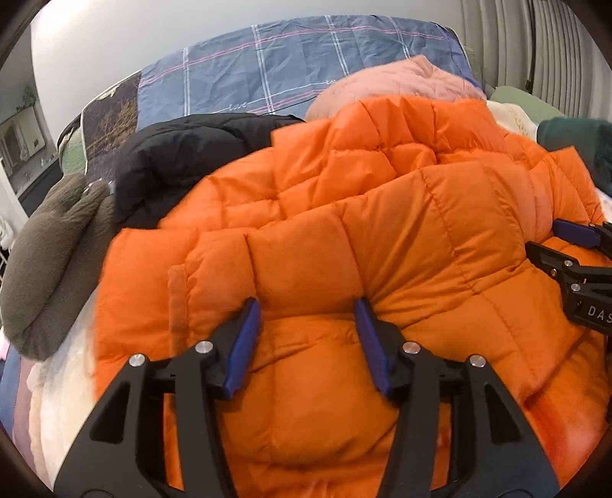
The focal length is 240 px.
Compute the depth of the black puffer coat located at column 183, row 161 in camera coordinates.
A) 17.2 centimeters
B) 27.4 centimeters
A) 17.2 centimeters

Under 7.4 centimeters from the camera, the orange puffer jacket located at column 344, row 238?
A) Yes
B) No
B) No

Taking the surface at column 388, row 385 as the reference, how far behind it is the surface at column 300, row 165 in depth?
A) 5.2 centimeters
B) 2.9 centimeters
C) 1.6 centimeters
D) 9.3 centimeters
D) 9.3 centimeters

Need the closer of the blue plaid bedsheet located at column 286, row 61 and the surface at column 389, row 131 to the camera.
A) the blue plaid bedsheet located at column 286, row 61
B) the surface at column 389, row 131
B) the surface at column 389, row 131

Which of the surface at column 243, row 102 and the surface at column 462, row 185 is at the front, depth-wise?
A) the surface at column 243, row 102
B) the surface at column 462, row 185
B) the surface at column 462, row 185

Could you estimate how far the surface at column 439, row 347 is from the camera?
A) 14.6 centimeters
B) 26.0 centimeters
C) 8.2 centimeters
D) 4.6 centimeters
C) 8.2 centimeters

Where along the depth axis is the surface at column 144, row 200, counting from the camera?
A) 31.1 centimeters
B) 16.8 centimeters
B) 16.8 centimeters

